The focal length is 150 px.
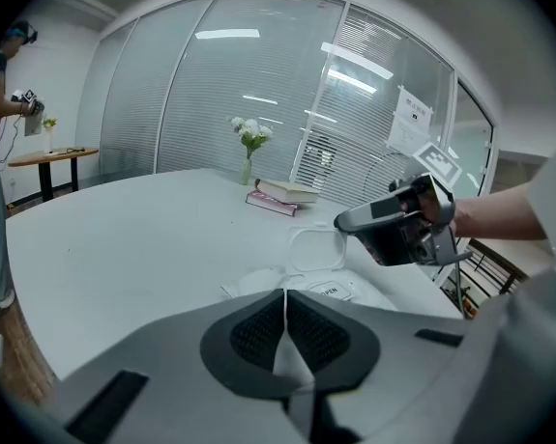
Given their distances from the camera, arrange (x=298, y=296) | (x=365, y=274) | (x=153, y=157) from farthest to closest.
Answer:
(x=153, y=157) > (x=365, y=274) > (x=298, y=296)

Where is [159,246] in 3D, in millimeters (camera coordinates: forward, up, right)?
(187, -38, -179)

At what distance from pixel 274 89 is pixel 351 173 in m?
0.749

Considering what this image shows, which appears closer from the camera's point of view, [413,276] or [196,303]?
[196,303]

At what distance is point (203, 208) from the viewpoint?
342mm

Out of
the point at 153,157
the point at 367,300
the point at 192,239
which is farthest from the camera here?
the point at 153,157

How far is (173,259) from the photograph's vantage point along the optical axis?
6.98 inches

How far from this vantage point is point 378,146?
79.0 cm

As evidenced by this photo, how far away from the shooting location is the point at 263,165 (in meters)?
0.922

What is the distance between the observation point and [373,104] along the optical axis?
0.691 meters

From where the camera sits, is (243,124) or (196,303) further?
(243,124)

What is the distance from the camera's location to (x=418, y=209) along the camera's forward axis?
13.6cm

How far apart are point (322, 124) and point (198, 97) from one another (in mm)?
885

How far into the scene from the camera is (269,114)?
796 mm

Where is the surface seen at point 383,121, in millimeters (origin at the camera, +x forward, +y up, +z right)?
(722, 681, 702)

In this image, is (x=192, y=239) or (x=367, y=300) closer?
(x=367, y=300)

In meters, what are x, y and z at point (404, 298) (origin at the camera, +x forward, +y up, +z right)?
(0.209, -0.153, 0.244)

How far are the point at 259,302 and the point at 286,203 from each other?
0.396 metres

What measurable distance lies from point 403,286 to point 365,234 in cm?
21.4

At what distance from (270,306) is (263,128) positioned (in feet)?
2.123

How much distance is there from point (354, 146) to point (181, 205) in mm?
990

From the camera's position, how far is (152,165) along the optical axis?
0.967m

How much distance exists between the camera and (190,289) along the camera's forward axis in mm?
148
